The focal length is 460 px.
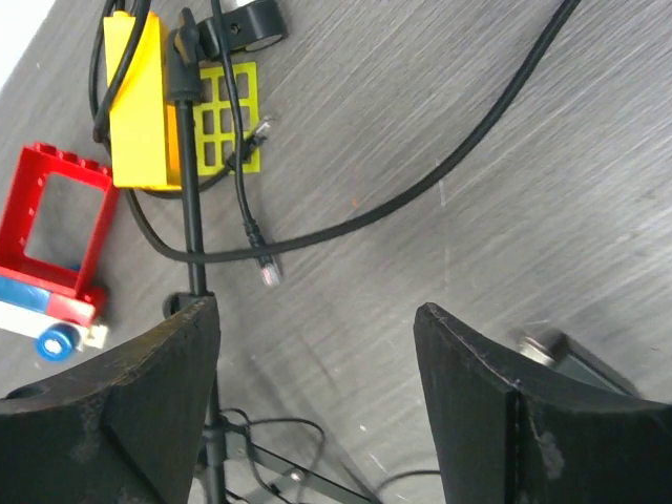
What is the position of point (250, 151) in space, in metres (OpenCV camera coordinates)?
(-0.057, -0.067, 0.303)

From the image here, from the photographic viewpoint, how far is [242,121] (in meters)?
0.277

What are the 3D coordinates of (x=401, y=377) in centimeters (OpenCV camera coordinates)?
(4.1, 7.9, 28.6)

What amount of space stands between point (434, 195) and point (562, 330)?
10.2cm

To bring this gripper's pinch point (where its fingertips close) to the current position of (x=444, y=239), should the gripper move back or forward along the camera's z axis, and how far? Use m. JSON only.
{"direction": "forward", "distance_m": 0.120}

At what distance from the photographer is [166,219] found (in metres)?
0.344

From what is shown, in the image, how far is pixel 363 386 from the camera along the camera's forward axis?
296 mm

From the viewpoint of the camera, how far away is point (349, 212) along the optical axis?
289 mm

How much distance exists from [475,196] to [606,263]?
0.076 m

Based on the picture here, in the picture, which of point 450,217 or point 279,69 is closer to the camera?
point 450,217

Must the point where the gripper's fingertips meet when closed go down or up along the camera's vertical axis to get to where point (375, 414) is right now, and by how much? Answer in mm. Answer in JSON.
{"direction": "down", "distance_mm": 86}

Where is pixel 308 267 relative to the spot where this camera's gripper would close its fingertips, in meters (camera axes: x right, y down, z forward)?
(-0.012, -0.010, 0.154)

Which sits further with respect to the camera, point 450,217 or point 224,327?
point 224,327

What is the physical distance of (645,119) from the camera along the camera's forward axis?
0.745 feet

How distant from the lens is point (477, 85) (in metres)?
0.254

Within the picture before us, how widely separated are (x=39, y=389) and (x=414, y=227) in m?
0.225

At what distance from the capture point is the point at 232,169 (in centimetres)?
31.3

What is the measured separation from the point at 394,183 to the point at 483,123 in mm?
60

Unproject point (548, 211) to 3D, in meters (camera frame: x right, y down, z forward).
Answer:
(0.115, -0.022, 0.247)

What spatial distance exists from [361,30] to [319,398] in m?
0.238

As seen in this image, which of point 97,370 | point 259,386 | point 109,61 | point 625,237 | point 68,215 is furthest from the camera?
point 68,215

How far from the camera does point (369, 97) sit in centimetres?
27.7

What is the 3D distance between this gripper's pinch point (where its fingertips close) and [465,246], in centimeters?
14.3

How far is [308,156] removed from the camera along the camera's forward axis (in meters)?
0.296

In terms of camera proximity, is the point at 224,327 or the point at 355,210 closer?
the point at 355,210

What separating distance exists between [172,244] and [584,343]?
282mm

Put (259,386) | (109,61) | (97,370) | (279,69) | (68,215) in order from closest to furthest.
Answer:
(97,370) → (109,61) → (279,69) → (259,386) → (68,215)
